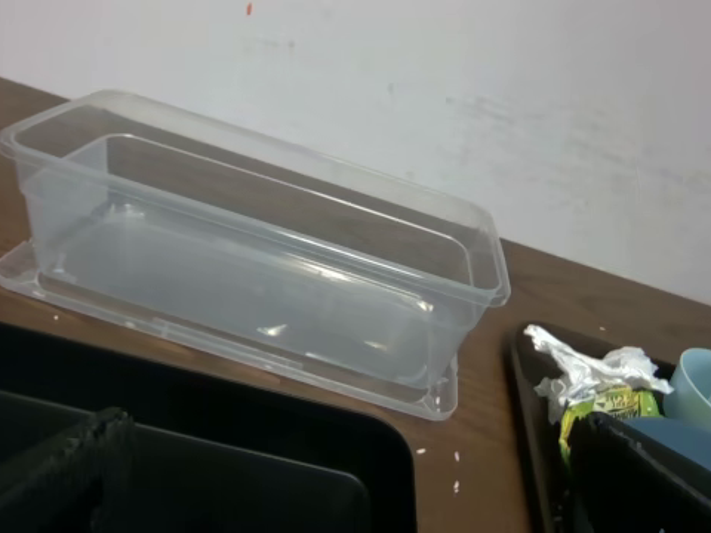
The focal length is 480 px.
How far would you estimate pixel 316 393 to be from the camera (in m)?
0.317

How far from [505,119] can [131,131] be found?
0.399 metres

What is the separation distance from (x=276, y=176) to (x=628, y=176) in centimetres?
43.6

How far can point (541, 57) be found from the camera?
521 millimetres

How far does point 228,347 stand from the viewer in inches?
12.85

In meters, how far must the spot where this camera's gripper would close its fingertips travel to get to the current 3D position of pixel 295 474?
0.188

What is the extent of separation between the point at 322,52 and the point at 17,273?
379 millimetres

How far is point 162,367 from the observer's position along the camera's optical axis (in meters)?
0.249

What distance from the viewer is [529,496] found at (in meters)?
0.297

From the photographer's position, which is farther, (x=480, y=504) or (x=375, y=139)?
(x=375, y=139)

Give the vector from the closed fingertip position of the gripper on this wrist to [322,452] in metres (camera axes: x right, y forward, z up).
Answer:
(-0.017, 0.171, -0.069)

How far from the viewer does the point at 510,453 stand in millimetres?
322

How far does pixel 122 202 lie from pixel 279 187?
0.139 meters

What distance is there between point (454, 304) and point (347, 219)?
0.469 ft

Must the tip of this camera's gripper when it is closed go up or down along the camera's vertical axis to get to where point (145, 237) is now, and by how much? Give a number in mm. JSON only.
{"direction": "up", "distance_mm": 52}

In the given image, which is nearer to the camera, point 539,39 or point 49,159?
point 49,159

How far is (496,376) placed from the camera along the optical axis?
38.7 centimetres

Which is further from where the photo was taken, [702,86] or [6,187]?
[702,86]

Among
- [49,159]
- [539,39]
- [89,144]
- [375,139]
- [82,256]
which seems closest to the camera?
[49,159]

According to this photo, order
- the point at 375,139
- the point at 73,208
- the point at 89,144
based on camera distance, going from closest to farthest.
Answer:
the point at 73,208 < the point at 89,144 < the point at 375,139

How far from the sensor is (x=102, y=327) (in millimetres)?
312

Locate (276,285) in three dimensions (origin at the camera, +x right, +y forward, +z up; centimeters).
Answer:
(-5.0, 30.5, -1.2)

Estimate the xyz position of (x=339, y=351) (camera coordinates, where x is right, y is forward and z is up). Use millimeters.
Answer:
(-11, 334, -59)

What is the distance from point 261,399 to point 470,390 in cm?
17.8

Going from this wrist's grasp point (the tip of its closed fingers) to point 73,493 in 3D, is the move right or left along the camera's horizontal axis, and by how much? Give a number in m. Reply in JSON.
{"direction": "left", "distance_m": 0.045}

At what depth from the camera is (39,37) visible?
1.839ft

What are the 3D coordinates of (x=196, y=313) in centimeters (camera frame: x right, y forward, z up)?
(-10.9, 32.9, -3.2)
